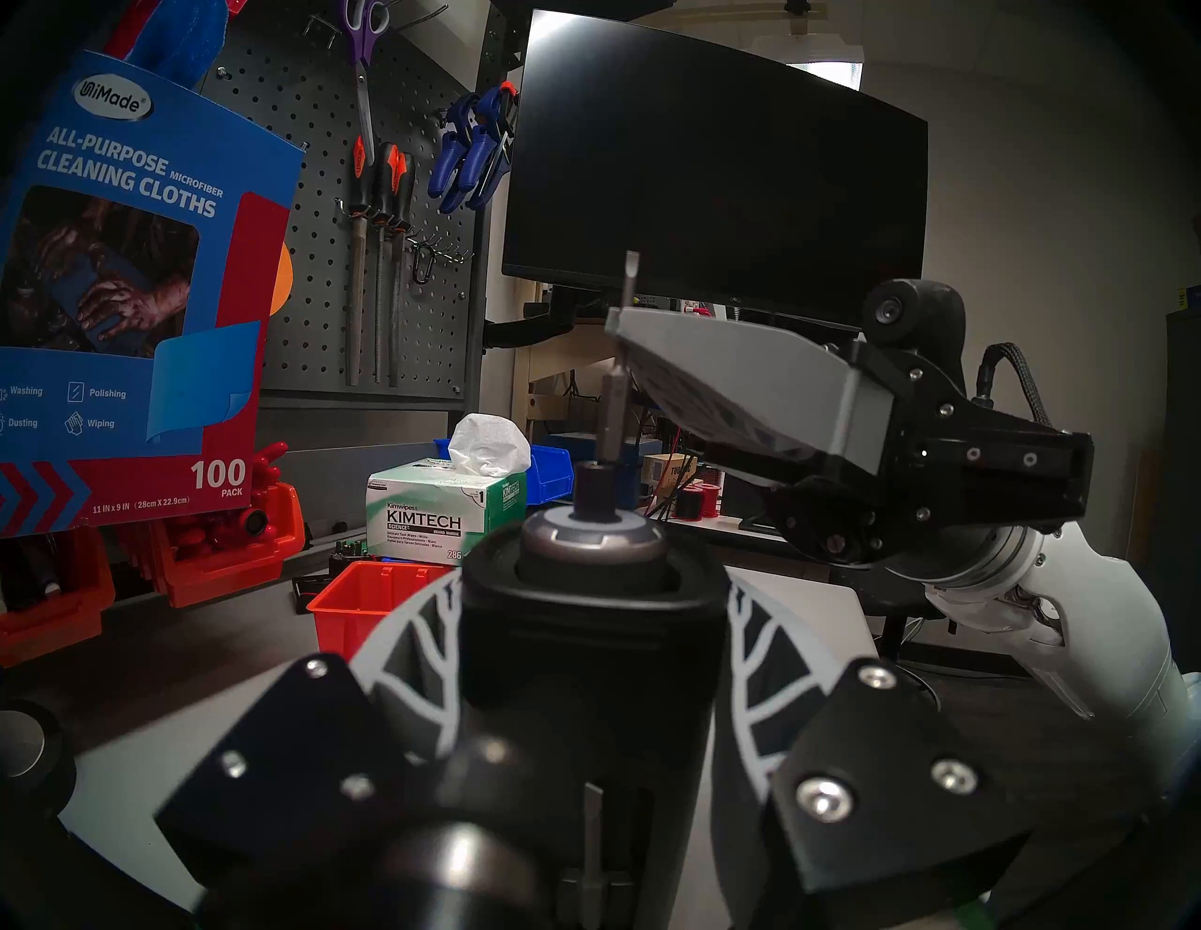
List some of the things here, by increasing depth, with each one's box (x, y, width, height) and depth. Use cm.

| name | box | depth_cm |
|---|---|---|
| red plastic bin | [117, 482, 187, 126] | 24.4 |
| black pegboard | [202, 0, 277, 409] | 36.2 |
| red plastic bin | [309, 560, 145, 101] | 36.9 |
| Kimtech wipes box | [366, 458, 160, 106] | 39.7 |
| black computer monitor | [503, 11, 424, 313] | 55.3 |
| blue plastic bin | [433, 439, 141, 67] | 66.2 |

